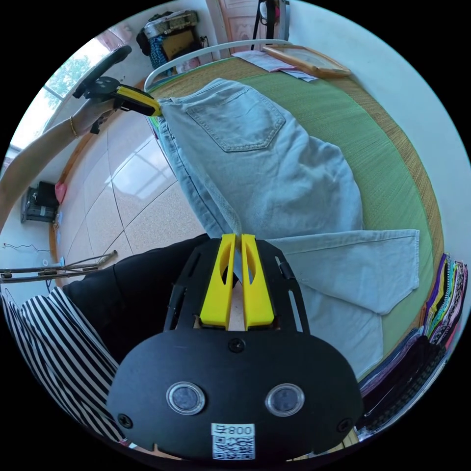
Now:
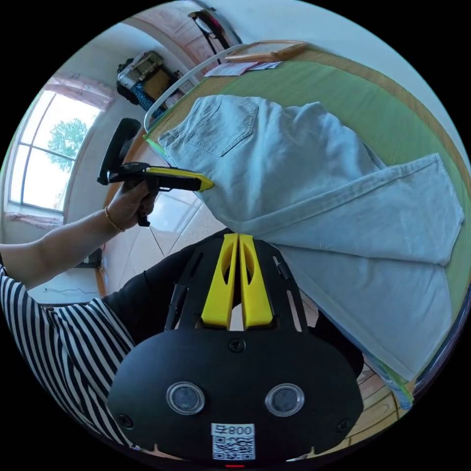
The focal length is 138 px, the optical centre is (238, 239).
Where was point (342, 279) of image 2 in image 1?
[305, 306]
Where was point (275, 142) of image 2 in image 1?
[291, 171]
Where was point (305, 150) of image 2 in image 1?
[311, 191]
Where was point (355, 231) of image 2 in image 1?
[325, 273]
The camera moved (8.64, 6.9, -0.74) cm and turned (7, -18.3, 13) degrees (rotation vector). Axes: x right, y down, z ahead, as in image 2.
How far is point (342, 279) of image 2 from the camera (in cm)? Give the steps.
Match in image 1: (305, 306)
Lens distortion: too large to triangulate
Depth by eye ≈ 20.7 cm
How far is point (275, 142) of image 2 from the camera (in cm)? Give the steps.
Match in image 1: (291, 171)
Lens distortion: too large to triangulate
Depth by eye ≈ 27.1 cm
